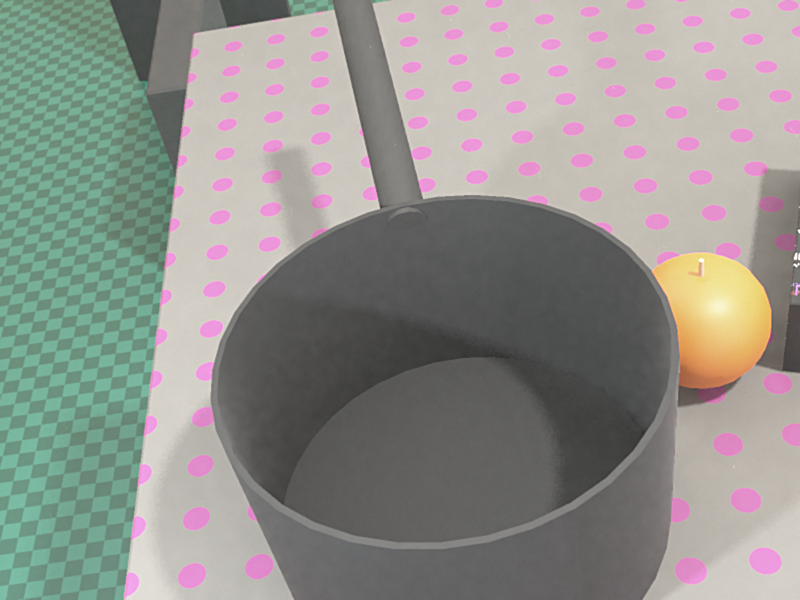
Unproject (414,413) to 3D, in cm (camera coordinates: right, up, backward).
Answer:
(0.8, -6.0, -63.3)

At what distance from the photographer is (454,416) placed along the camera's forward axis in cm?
62.7

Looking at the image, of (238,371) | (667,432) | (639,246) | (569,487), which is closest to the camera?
(667,432)

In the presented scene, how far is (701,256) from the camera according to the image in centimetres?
60.1

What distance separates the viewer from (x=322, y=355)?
24.14 inches

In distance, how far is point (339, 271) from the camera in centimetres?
59.2

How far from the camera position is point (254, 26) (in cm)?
94.0

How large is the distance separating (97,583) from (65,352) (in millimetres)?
448

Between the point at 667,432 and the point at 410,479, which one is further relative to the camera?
the point at 410,479

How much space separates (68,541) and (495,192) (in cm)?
108.3

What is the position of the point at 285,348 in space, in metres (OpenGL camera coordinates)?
(-0.056, -0.024, -0.587)

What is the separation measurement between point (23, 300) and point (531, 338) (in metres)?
1.52

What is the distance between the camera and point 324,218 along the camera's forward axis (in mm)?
763

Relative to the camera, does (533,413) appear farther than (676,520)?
Yes

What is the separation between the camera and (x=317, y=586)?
1.641 ft

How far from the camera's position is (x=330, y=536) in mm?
453

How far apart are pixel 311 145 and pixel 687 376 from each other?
13.25 inches

